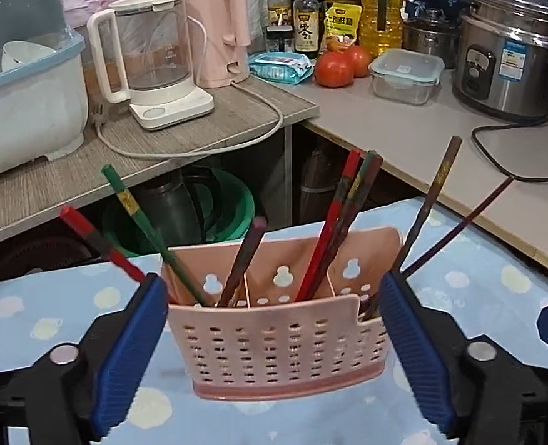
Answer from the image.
Prompt: Is pixel (473, 242) more than 30 cm from where the picture was taken? (yes/no)
Response: yes

Prompt: When you look at this photo, can you tell me which of the two, pixel (175, 398) or pixel (53, 117), is positioned farther away from the camera that took it?
Response: pixel (53, 117)

Prompt: What's the camera depth reading for pixel (194, 330)? (in centimeters) Digits only.
Response: 27.1

Prompt: How far from the camera would you say pixel (195, 250) is? (in centimeters) Digits only.
Response: 29.9

Prompt: Can you estimate how far pixel (154, 157) is from pixel (195, 250)? (in centimeters) Digits only.
Response: 30.4

Prompt: How long would a straight line from pixel (194, 330) to pixel (473, 242) be? (in centimeters) Digits only.
Response: 40.3

